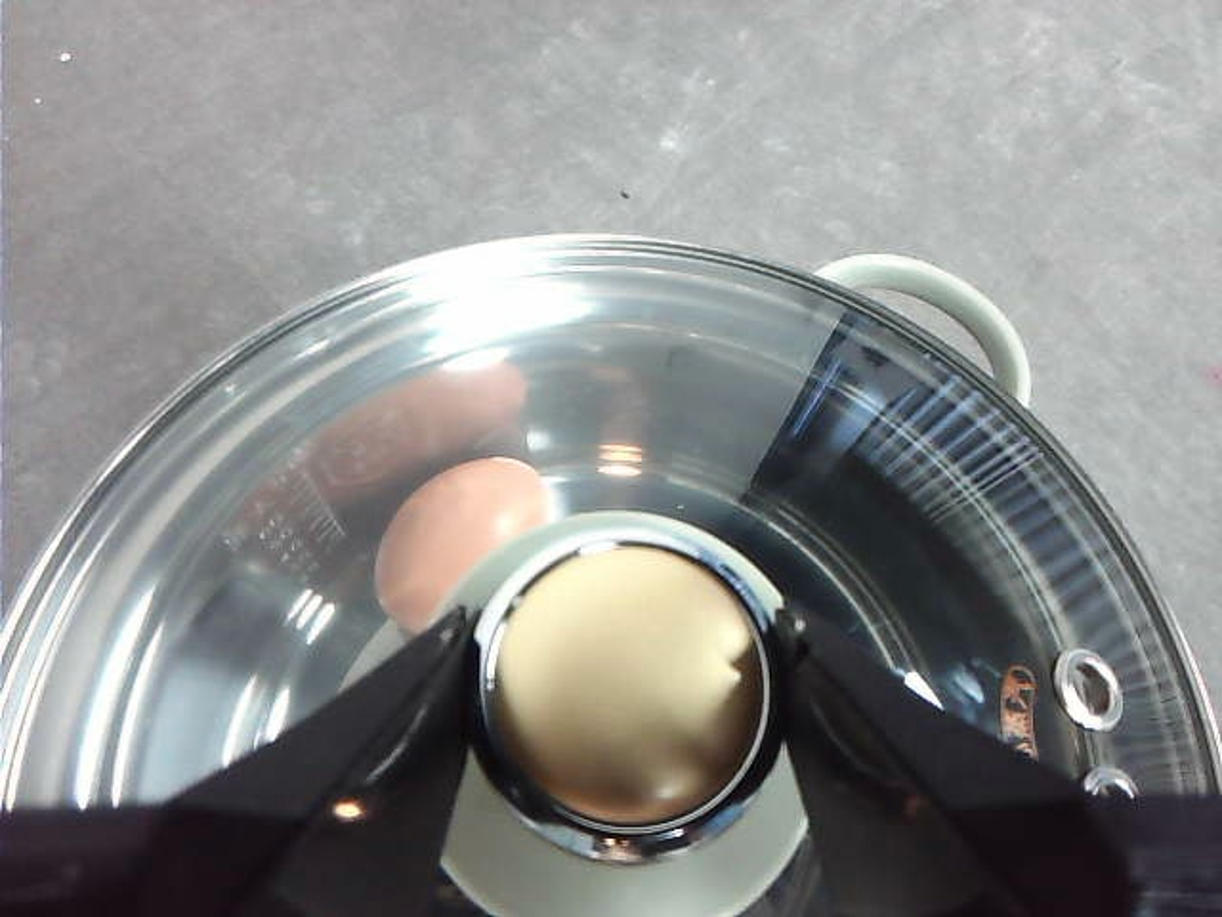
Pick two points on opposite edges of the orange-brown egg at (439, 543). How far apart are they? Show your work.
Physical size ≈ 5.2 cm
Edge pixels: (377, 596), (530, 467)
Apparent size = √((530 - 377)² + (596 - 467)²) = 200 px
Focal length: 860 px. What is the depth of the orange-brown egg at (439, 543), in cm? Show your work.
Distance from the camera = focal length × physical size / apparent size = 860 × 5.2 / 200 = 22.4 cm
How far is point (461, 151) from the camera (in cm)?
40.7
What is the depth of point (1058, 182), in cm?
42.4
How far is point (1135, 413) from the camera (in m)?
0.374
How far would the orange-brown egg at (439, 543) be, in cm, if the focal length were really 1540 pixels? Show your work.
Distance from the camera = focal length × physical size / apparent size = 1540 × 5.2 / 200 = 40.0 cm
